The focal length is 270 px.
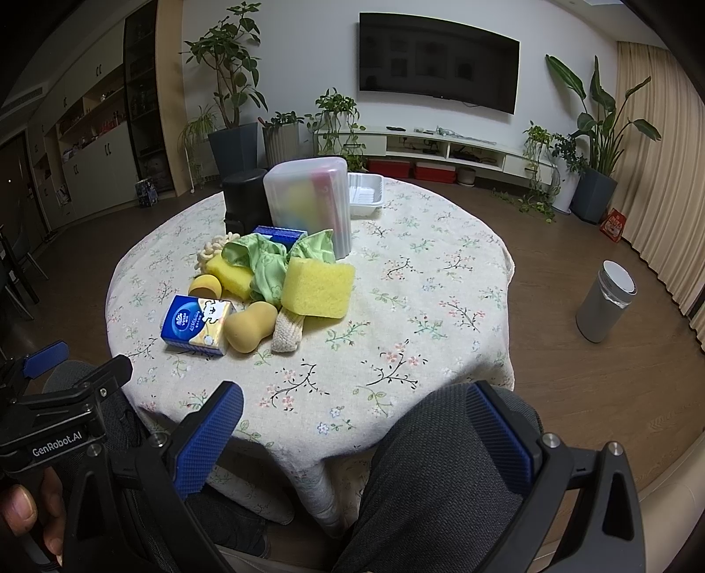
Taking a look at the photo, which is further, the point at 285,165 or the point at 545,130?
the point at 545,130

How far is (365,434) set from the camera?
0.661ft

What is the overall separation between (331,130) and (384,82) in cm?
64.7

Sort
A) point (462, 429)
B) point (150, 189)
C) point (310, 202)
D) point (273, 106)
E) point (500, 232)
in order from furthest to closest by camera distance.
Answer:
point (150, 189)
point (273, 106)
point (500, 232)
point (310, 202)
point (462, 429)

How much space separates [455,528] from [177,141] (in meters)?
2.90

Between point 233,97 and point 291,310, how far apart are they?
2192 mm

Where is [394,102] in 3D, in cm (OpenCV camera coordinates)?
(34.1, -167.2, 174.2)

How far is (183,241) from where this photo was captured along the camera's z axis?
1.382ft

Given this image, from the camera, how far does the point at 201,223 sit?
47.4 centimetres

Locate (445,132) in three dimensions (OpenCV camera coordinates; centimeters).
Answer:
(74.9, -140.9, 176.7)

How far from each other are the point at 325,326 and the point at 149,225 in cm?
221.8

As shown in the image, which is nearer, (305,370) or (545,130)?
(305,370)

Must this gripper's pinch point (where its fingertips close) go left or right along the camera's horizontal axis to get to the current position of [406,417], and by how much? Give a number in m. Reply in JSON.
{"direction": "right", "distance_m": 0.042}

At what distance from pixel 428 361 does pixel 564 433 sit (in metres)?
0.76

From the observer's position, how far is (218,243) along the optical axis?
0.30 meters

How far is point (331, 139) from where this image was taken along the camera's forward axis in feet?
5.55

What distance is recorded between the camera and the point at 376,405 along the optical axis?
0.21m

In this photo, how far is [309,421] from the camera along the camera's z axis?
19.9 cm

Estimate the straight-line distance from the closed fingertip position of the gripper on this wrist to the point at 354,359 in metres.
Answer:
0.12

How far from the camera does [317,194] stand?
11.93 inches

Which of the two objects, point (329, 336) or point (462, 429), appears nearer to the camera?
point (462, 429)

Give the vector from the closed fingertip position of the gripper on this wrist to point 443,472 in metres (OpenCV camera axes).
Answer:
(0.055, 0.067, 0.010)

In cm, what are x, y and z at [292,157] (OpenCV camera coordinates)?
(-46.8, -115.7, 183.8)

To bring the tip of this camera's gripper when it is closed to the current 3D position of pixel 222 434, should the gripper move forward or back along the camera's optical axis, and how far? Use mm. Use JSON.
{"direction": "back", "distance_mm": 44}

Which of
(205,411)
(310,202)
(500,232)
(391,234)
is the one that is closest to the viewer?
(205,411)

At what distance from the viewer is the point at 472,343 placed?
26.0 centimetres

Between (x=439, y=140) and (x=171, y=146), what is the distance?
233.7 centimetres
